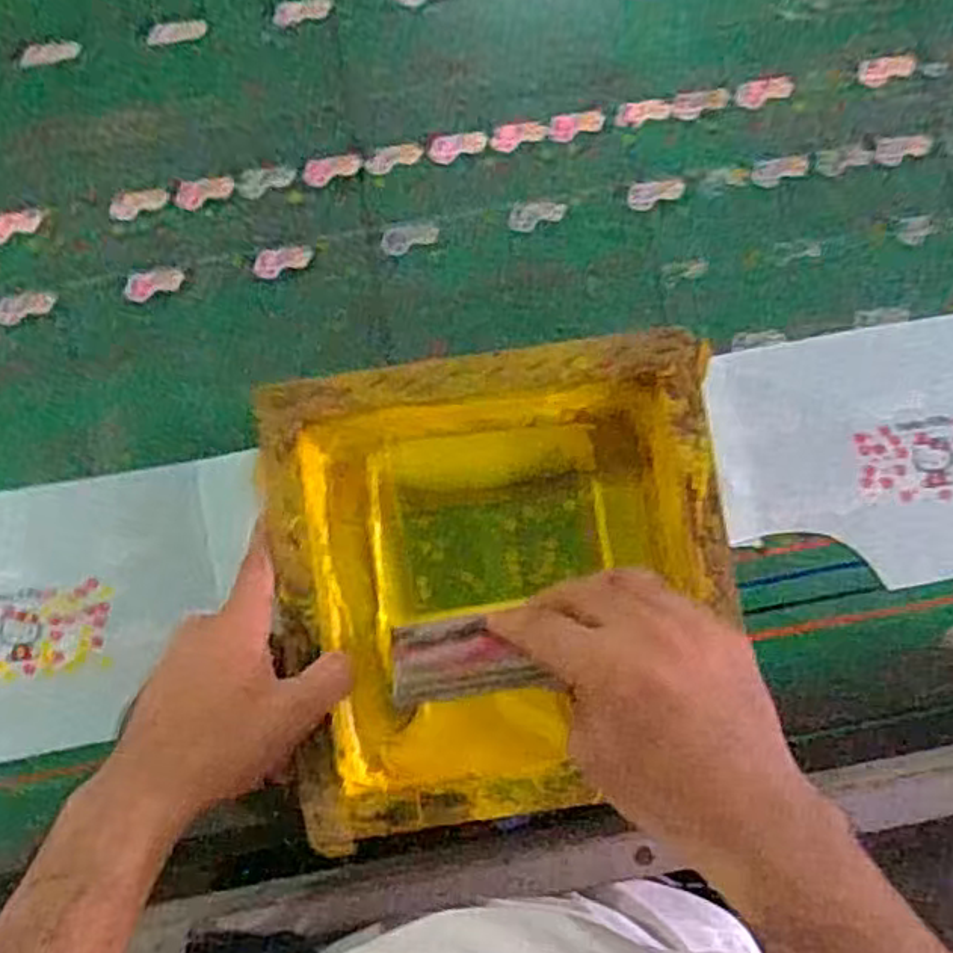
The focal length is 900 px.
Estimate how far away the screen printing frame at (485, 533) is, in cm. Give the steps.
Edges: (475, 354), (531, 816)
Actual span ~ 25.6 cm
Span in pixels = sqrt((531 - 475)**2 + (816 - 354)**2) = 465 px
Distance = focal length * actual span / span in pixels = 900 * 25.6 / 465 = 49.5 cm
